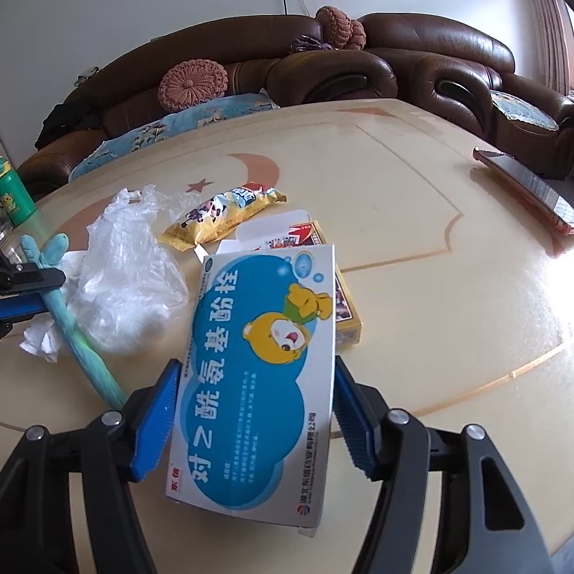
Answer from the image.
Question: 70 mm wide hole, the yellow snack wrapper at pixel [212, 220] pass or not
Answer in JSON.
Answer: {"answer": true}

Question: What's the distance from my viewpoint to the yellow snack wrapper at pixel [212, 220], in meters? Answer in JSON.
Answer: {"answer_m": 0.206}

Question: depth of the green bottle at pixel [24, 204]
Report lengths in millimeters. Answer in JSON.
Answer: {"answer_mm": 523}

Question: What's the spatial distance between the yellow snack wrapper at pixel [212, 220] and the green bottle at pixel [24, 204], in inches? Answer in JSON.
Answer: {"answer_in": 27.0}

